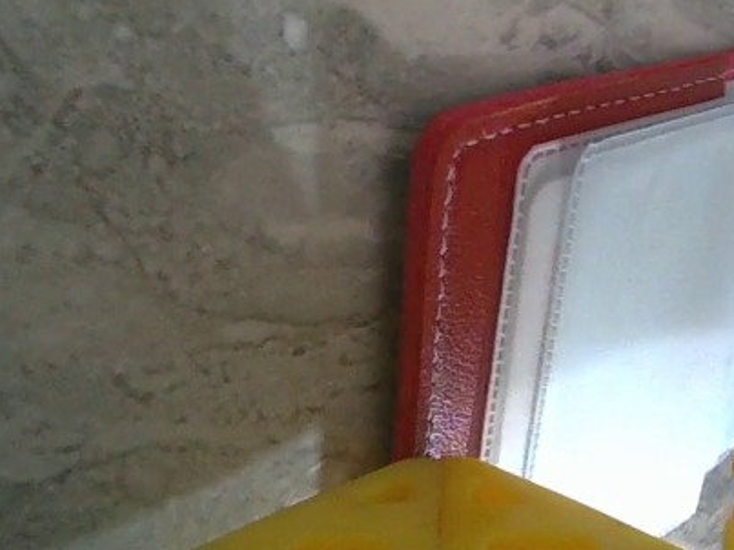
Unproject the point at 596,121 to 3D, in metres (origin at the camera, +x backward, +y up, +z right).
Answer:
(-0.083, 0.018, 0.027)

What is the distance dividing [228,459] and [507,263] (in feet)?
0.126

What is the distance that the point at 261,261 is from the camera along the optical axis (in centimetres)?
7.2

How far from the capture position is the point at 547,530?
2.77 inches

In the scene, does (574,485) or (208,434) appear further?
(574,485)

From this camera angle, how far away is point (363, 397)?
90 millimetres

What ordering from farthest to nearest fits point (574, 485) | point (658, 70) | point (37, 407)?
1. point (574, 485)
2. point (658, 70)
3. point (37, 407)

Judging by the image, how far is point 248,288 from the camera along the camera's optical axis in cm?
7.3

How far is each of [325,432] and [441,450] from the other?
0.050 feet

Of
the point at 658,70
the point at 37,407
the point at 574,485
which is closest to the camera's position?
the point at 37,407

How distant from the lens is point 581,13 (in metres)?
0.083

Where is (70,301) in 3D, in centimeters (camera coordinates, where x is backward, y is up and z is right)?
(-6.2, -0.2, -2.5)

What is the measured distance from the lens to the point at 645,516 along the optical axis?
142 mm

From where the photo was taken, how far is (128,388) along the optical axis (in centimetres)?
7.0

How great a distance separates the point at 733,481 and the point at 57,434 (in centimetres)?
20.1

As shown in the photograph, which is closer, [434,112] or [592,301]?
[434,112]

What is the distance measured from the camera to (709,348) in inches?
4.97

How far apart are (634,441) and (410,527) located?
6.7 centimetres

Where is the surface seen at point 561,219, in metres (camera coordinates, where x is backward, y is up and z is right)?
(-0.086, 0.007, 0.024)

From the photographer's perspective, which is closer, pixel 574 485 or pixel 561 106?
pixel 561 106

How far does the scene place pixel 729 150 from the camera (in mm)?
102

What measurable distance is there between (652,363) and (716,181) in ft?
0.103

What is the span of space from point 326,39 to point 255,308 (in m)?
0.028
